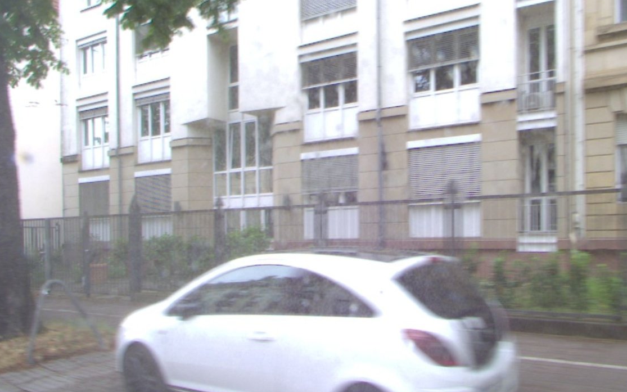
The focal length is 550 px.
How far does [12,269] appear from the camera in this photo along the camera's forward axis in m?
7.80

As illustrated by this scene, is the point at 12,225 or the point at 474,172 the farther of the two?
the point at 474,172

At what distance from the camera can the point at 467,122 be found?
48.2 ft

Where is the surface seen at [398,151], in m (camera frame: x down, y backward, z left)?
(-1.21, -15.66, -2.45)

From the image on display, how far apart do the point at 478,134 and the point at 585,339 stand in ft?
26.4

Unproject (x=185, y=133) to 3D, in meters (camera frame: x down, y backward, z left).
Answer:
(-2.16, -20.98, 4.63)

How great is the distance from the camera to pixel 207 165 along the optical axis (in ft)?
68.4

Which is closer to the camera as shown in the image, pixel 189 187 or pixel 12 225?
pixel 12 225

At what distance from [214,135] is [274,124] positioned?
3.14 meters

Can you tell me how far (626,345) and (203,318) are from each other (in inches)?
207

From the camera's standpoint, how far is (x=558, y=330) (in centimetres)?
729

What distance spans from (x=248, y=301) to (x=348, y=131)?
40.7ft

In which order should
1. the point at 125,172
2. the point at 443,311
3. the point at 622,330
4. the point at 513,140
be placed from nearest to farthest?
the point at 443,311 < the point at 622,330 < the point at 513,140 < the point at 125,172

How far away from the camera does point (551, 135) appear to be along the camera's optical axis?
13.9 metres

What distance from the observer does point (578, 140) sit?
506 inches

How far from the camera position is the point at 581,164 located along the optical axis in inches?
503

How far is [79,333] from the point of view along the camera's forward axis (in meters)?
8.01

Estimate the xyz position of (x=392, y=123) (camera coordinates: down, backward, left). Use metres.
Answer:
(-1.98, -15.86, -2.28)

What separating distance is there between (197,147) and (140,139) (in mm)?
3277

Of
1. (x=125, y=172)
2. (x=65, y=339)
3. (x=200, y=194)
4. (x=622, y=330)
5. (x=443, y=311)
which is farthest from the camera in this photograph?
(x=125, y=172)

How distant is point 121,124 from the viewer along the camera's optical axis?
912 inches

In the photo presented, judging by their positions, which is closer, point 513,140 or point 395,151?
point 513,140

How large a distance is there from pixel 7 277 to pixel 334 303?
5.57m
